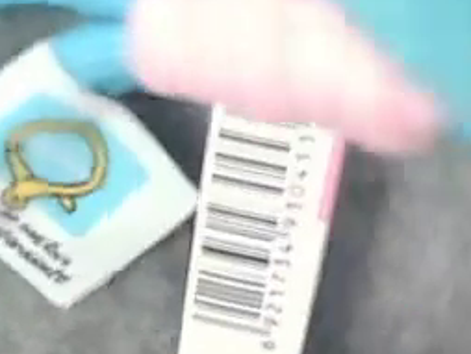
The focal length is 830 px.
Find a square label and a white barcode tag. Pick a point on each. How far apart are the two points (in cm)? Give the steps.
Square label: at (34, 180), depth ~ 10.6 cm
White barcode tag: at (251, 282), depth ~ 10.8 cm
Difference across the image ~ 3.0 cm
Depth difference = 10.8 - 10.6 = 0.2 cm
Total distance = sqrt(difference across the image**2 + depth difference**2) = sqrt(3.0**2 + 0.2**2) = 3.0 cm
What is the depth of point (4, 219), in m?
0.109
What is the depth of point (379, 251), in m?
0.120
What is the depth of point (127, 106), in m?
0.108
